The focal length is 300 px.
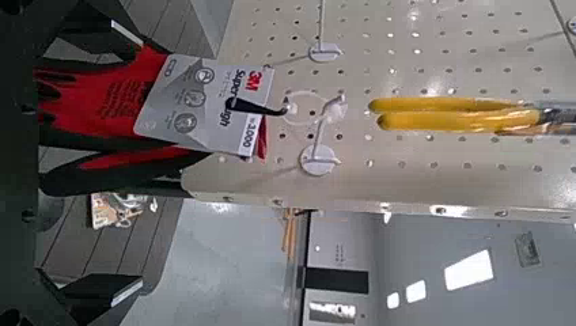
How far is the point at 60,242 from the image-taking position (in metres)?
0.463

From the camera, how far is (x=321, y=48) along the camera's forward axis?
0.350m

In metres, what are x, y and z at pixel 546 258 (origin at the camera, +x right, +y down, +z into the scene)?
(2.077, 0.759, 2.353)

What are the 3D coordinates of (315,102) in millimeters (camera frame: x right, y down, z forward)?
(29, -68, 318)

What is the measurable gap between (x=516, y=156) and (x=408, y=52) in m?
0.157

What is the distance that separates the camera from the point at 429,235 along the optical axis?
10.270 feet

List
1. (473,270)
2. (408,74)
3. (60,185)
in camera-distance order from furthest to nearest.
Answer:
1. (473,270)
2. (408,74)
3. (60,185)

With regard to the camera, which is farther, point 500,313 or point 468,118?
point 500,313

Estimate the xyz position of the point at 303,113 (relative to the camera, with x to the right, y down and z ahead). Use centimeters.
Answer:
(1.5, -5.5, 31.4)

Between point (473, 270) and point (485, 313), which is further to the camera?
point (473, 270)

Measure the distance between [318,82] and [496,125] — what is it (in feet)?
0.640

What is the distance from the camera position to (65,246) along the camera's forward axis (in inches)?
18.56

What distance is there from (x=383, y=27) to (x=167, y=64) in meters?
0.263

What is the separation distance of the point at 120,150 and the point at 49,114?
0.056 metres

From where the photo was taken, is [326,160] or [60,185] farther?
[326,160]

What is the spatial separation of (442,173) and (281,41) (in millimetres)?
243

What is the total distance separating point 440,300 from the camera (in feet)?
9.238

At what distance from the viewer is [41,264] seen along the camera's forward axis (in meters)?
0.435

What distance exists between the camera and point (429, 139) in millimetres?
285

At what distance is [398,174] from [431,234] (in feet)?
10.729

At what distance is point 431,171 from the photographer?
26.7cm

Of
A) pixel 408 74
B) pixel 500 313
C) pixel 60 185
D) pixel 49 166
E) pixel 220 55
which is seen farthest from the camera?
pixel 500 313

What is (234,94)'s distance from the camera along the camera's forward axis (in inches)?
8.56
